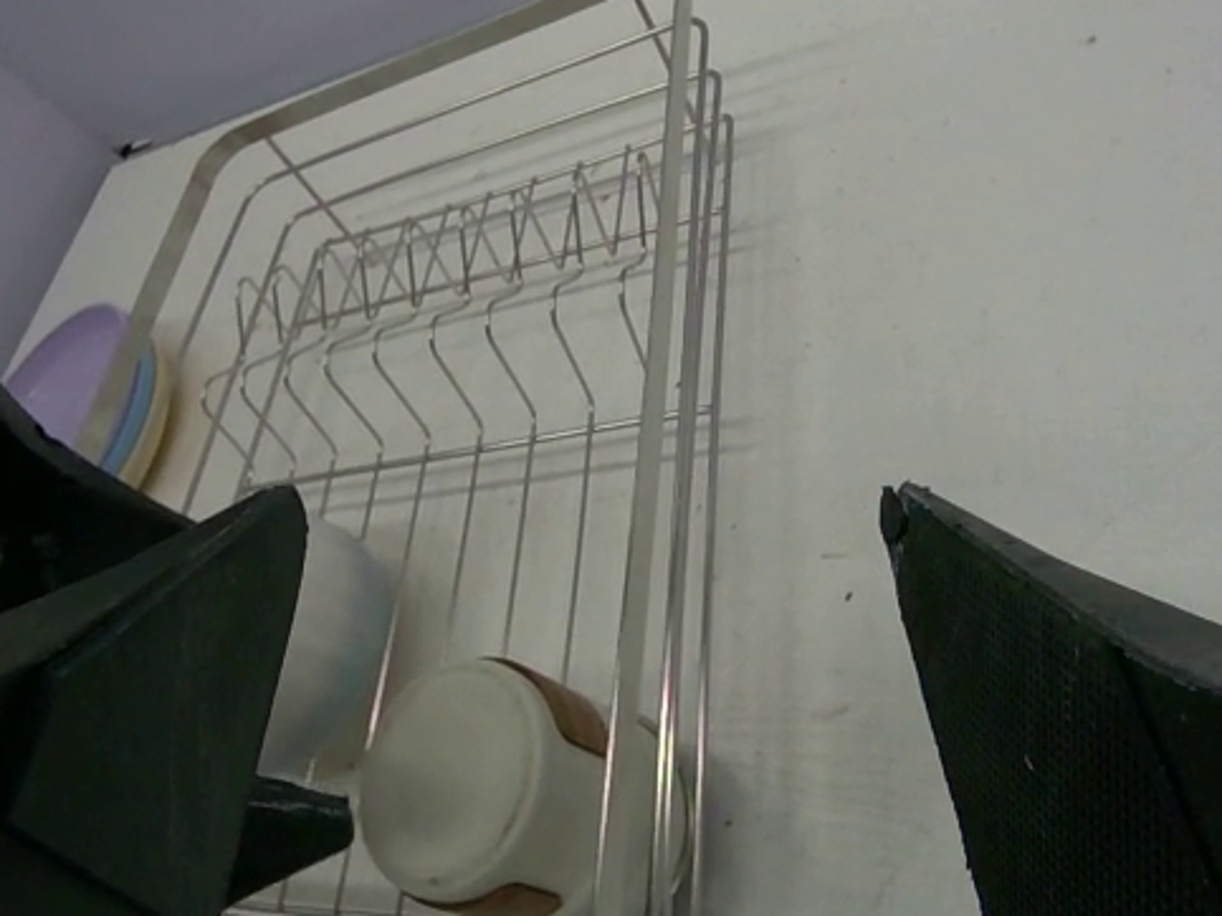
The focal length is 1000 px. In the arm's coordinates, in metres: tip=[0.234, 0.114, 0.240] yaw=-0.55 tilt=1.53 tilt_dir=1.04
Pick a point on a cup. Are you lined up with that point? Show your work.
Cup: at (484, 762)
Going straight down, the gripper lands at: (956, 818)
Gap right in the picture ≈ -0.098 m
Gap up in the picture ≈ 0.002 m
Picture right, in the arm's axes = (cos(yaw), sin(yaw)) = (cos(-0.55), sin(-0.55)) = (0.853, -0.523)
Picture up, in the arm's axes = (-sin(yaw), cos(yaw)) = (0.523, 0.853)
Move = gap right × picture right + gap up × picture up = -0.098 × (0.853, -0.523) + 0.002 × (0.523, 0.853) = (-0.083, 0.053) m
Goal = tip + move = (0.234, 0.114) + (-0.083, 0.053) = (0.151, 0.167) m
Length of the move = √((-0.083)² + 0.053²) = 0.098 m
Lined up (within 0.02 m)? 0.098 ≥ 0.02, so no
